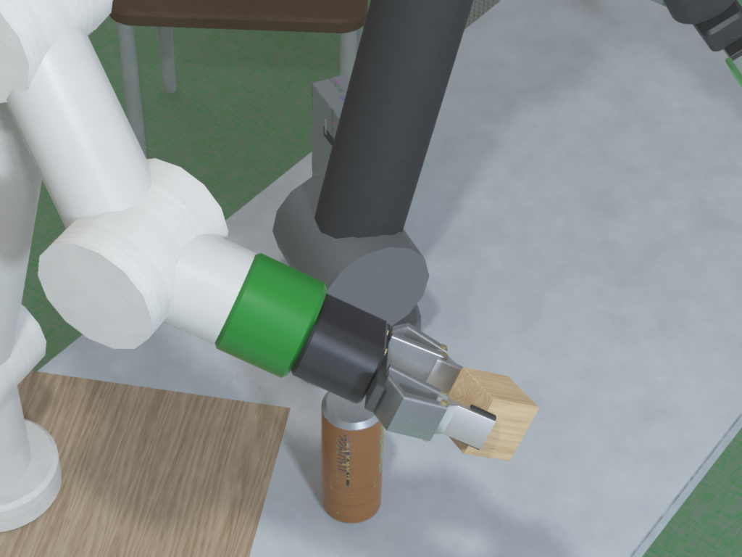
Q: Pick the farther one: the block @ <499, 404> or the can @ <351, 460>.
[A] the can
[B] the block
A: [A]
Q: distance from camera to the point at <127, 81>?
[A] 2.73 m
[B] 5.34 m
[C] 10.42 m
A: [A]
Q: Which has the larger distance to the camera, the point at <670, 126> or the point at <60, 225>?
[A] the point at <60, 225>
[B] the point at <670, 126>
A: [A]
Q: Estimate the camera's range to the point at <88, 406>.
[A] 1.47 m
[B] 0.77 m
A: [A]
Q: What distance separates the point at <137, 230> from the camera?
[A] 0.57 m
[B] 1.62 m
[C] 0.96 m
[D] 0.34 m
A: [C]
Q: What depth would a depth sensor at the camera report for the point at <624, 64>?
[A] 1.88 m
[B] 4.07 m
[C] 19.03 m
[D] 8.80 m
A: [A]
Q: Can you tell if the point at <52, 323> is more than 6 m away from the camera?
[A] Yes
[B] No
A: [B]
